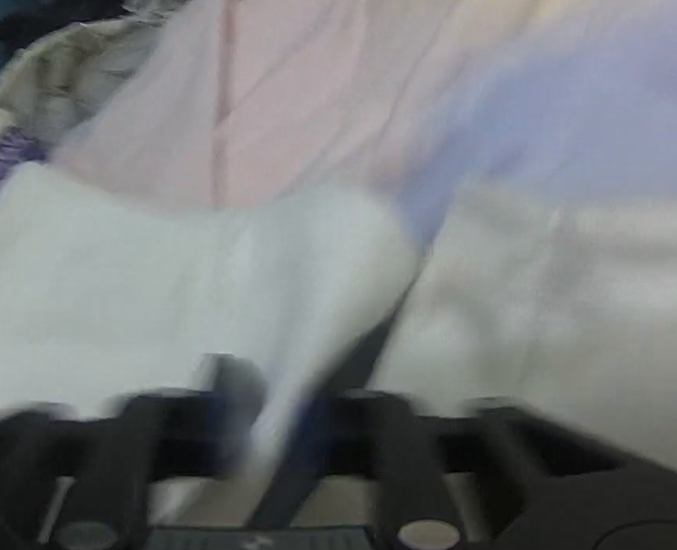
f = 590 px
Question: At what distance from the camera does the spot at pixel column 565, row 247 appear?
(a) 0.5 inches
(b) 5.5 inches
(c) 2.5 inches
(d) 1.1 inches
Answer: b

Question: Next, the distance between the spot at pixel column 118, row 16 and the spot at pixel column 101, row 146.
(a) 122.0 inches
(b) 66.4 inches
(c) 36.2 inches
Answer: c

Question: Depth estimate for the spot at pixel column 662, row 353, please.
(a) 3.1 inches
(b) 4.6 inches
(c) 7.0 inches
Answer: b

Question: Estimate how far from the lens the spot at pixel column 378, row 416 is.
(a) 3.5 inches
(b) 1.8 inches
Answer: a

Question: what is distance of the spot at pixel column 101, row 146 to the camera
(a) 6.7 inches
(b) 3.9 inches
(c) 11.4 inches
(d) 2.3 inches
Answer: c

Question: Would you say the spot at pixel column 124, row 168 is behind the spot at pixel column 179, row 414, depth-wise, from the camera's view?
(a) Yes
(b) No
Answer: a

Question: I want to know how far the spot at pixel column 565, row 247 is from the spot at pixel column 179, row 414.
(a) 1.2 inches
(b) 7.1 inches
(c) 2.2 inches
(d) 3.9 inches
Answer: d

